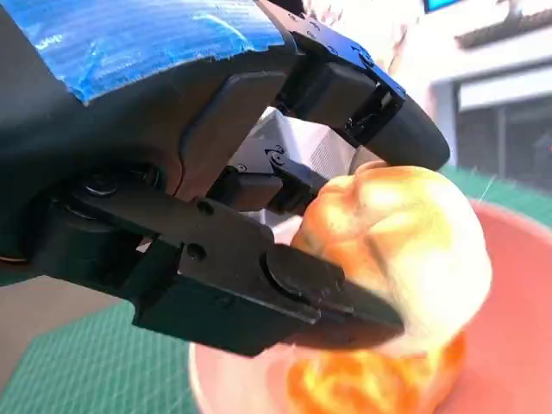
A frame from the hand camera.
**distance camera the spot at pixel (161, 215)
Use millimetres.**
64 mm

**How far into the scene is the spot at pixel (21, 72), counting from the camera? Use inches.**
1.9 in

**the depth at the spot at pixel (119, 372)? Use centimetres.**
31.0 cm

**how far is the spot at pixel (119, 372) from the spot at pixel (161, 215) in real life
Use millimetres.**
313 mm

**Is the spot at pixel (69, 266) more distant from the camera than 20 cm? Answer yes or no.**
No

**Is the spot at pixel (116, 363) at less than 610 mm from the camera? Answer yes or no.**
Yes

